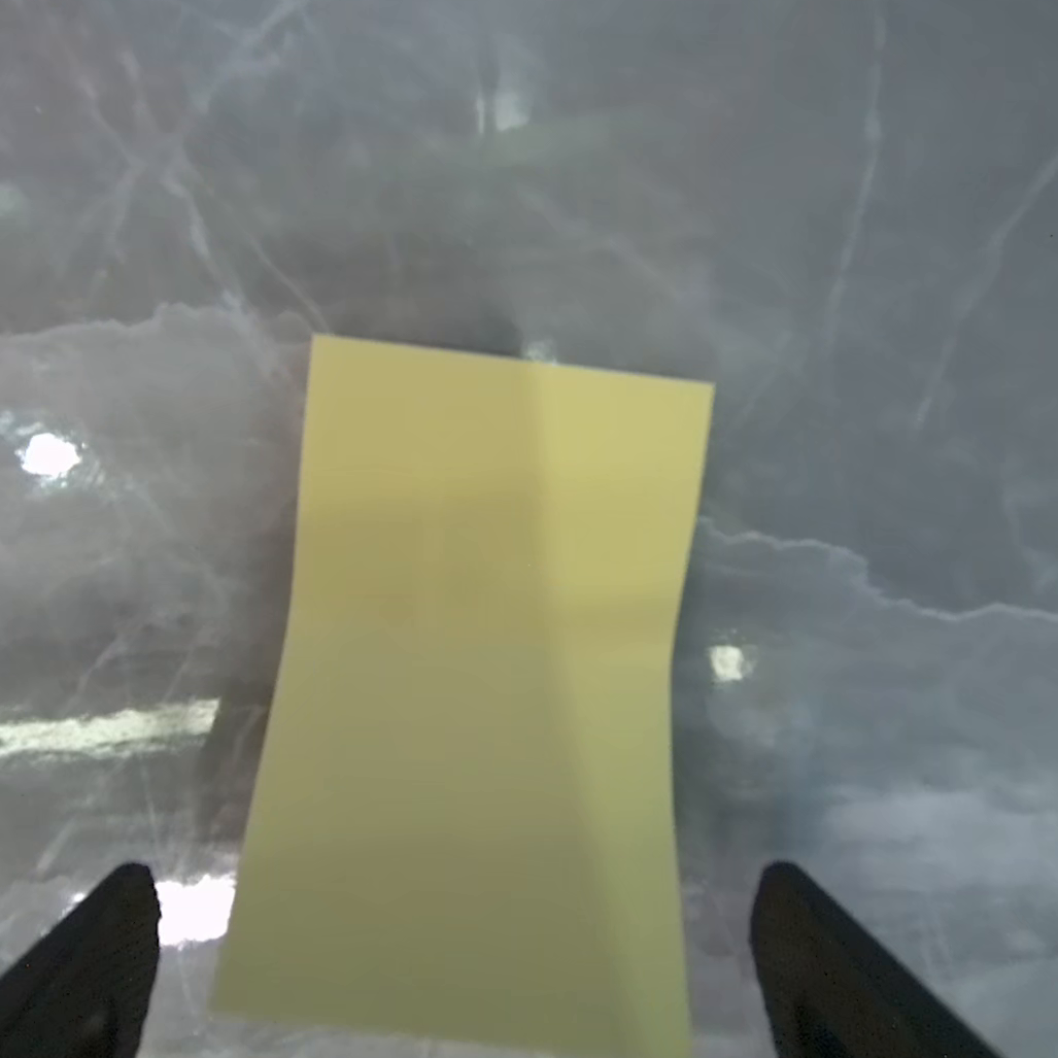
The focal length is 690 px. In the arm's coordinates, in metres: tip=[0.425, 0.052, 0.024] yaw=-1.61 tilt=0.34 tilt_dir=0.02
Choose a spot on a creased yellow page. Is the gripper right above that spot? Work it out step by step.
Creased yellow page: at (472, 694)
Where the gripper would land: (461, 900)
Gap right in the image ~ 0.002 m
Gap up in the image ~ 0.028 m
Image right, in the arm's axes = (cos(yaw), sin(yaw)) = (cos(-1.61), sin(-1.61)) = (-0.039, -0.999)
Image up, in the arm's axes = (-sin(yaw), cos(yaw)) = (0.999, -0.039)
Move = gap right * image right + gap up * image up = 0.002 * (-0.039, -0.999) + 0.028 * (0.999, -0.039) = (0.028, -0.003) m
Goal = tip + move = (0.425, 0.052) + (0.028, -0.003) = (0.453, 0.049) m
Length of the move = sqrt(0.028**2 + (-0.003)**2) = 0.028 m
Lined up (within 0.02 m)? 0.028 >= 0.02, so no
